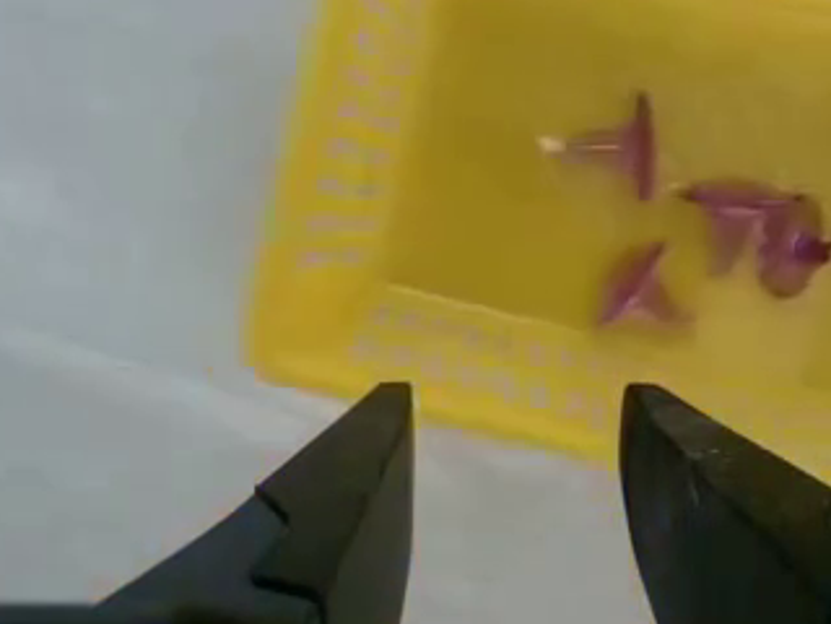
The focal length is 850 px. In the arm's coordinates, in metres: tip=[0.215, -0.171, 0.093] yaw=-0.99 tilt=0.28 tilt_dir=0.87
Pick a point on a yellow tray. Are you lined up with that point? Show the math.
Yellow tray: at (409, 334)
Spot straight below the gripper: (536, 347)
Error right in the image ~ -0.027 m
Error up in the image ~ 0.004 m
Image right, in the arm's axes = (cos(yaw), sin(yaw)) = (cos(-0.99), sin(-0.99)) = (0.549, -0.836)
Image up, in the arm's axes = (-sin(yaw), cos(yaw)) = (0.836, 0.549)
Move = error right * image right + error up * image up = -0.027 * (0.549, -0.836) + 0.004 * (0.836, 0.549) = (-0.011, 0.025) m
New position = tip + move = (0.215, -0.171) + (-0.011, 0.025) = (0.204, -0.146) m
Length of the move = sqrt((-0.011)**2 + 0.025**2) = 0.027 m
Lined up (within 0.02 m)? 0.027 >= 0.02, so no
